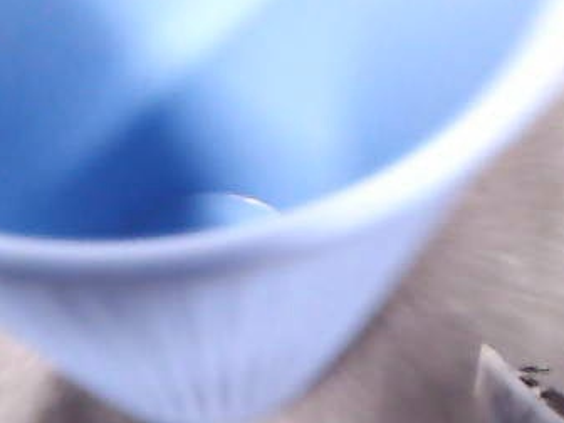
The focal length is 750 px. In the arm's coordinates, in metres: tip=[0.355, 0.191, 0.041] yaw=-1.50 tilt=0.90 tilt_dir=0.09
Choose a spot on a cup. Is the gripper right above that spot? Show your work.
Cup: at (180, 168)
Spot straight below the gripper: (226, 393)
Gap right in the picture ~ -0.010 m
Gap up in the picture ~ 0.050 m
Picture right, in the arm's axes = (cos(yaw), sin(yaw)) = (cos(-1.50), sin(-1.50)) = (0.071, -0.997)
Picture up, in the arm's axes = (-sin(yaw), cos(yaw)) = (0.997, 0.071)
Move = gap right * picture right + gap up * picture up = -0.010 * (0.071, -0.997) + 0.050 * (0.997, 0.071) = (0.049, 0.014) m
Target = tip + move = (0.355, 0.191) + (0.049, 0.014) = (0.404, 0.205) m
Length of the move = sqrt(0.049**2 + 0.014**2) = 0.051 m
Lined up (within 0.02 m)? 0.051 >= 0.02, so no
